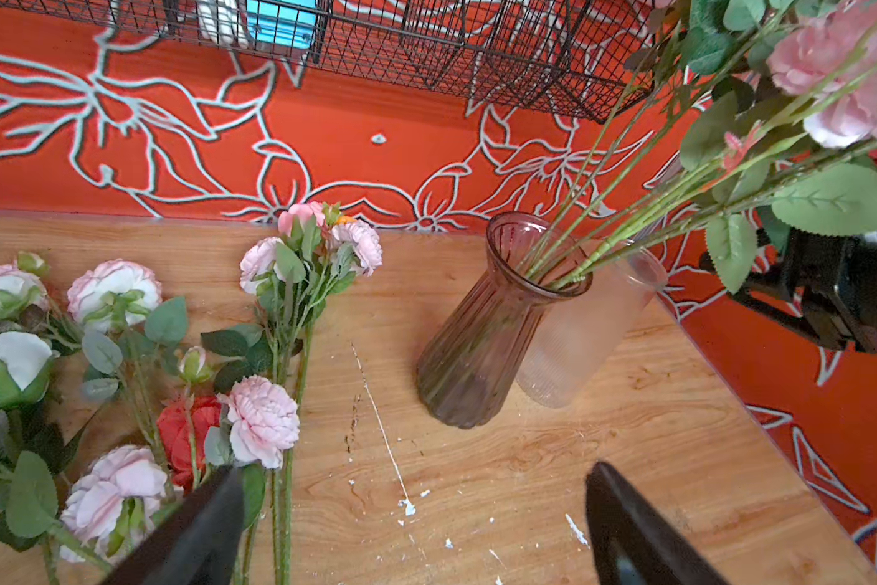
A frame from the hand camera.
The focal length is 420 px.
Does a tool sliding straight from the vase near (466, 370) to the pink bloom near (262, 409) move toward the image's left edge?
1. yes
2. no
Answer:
1
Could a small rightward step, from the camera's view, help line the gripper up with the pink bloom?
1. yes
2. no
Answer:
2
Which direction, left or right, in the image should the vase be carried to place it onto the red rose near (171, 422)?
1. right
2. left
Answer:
2
